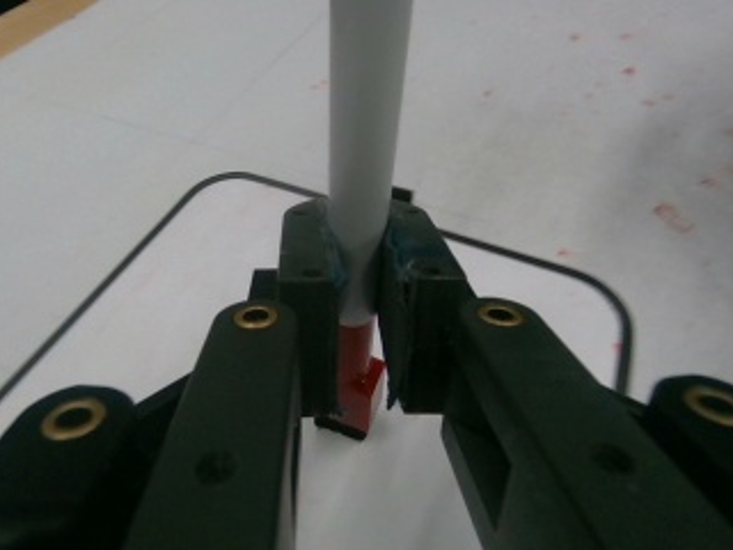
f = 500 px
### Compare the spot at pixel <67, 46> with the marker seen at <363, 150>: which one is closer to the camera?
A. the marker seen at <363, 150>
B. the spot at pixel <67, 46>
A.

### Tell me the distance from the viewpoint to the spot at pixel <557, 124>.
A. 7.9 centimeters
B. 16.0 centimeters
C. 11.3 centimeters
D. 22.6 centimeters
D.

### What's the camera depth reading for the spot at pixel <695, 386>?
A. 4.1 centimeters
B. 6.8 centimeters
B.

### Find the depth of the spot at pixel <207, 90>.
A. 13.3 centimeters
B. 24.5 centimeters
B.

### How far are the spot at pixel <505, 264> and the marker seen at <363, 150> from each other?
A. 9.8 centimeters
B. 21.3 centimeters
A.

